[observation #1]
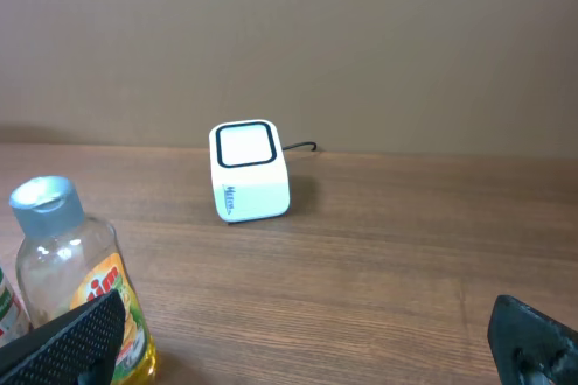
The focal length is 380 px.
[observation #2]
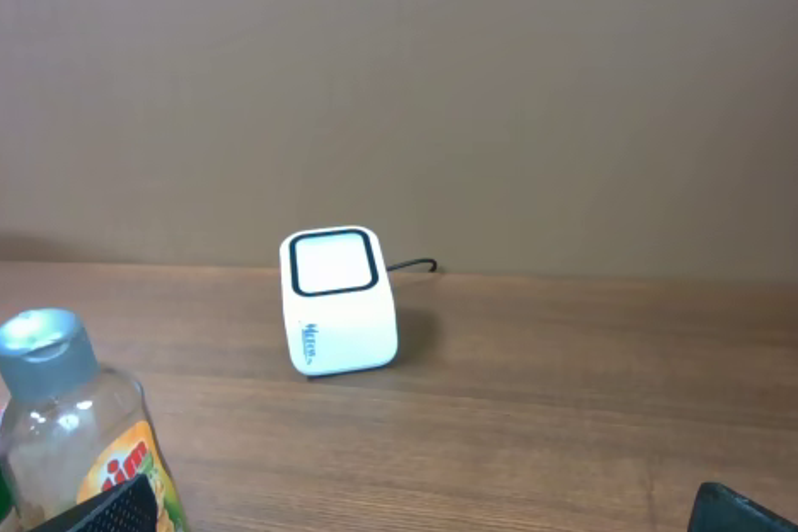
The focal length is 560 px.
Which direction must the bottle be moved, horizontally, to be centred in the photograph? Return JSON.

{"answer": "right"}

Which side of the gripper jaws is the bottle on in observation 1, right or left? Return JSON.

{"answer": "left"}

